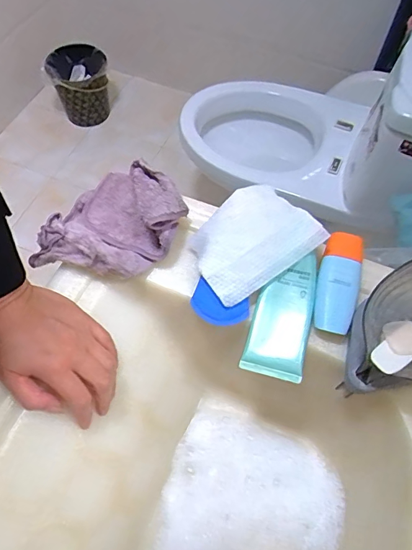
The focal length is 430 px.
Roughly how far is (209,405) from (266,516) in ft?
0.439

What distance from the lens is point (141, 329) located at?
477mm

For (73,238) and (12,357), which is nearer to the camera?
(12,357)

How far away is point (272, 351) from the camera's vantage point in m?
0.434

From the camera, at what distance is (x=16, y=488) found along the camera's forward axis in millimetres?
383

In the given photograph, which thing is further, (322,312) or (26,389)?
(322,312)

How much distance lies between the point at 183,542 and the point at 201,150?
91.2 cm

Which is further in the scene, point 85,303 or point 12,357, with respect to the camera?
point 85,303

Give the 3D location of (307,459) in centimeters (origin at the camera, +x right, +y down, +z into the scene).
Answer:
(11.7, 21.3, 49.8)

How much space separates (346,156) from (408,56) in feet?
0.854

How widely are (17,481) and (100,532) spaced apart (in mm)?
108

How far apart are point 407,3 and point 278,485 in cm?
137.1

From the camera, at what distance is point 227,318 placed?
44.1 cm

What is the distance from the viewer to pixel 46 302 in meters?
0.414

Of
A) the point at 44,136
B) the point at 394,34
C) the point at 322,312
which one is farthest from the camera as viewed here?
the point at 44,136

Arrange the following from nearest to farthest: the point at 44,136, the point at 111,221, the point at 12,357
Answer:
the point at 12,357
the point at 111,221
the point at 44,136

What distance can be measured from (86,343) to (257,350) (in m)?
0.167

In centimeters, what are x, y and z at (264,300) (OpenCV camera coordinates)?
(6.0, 2.6, 44.3)

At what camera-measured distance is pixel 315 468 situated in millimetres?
493

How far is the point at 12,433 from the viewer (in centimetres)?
38.9

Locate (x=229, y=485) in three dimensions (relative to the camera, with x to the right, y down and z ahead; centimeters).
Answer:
(2.6, 23.9, 49.0)

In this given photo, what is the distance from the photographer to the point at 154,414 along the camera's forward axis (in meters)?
0.492

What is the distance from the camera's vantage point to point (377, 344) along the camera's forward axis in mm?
379
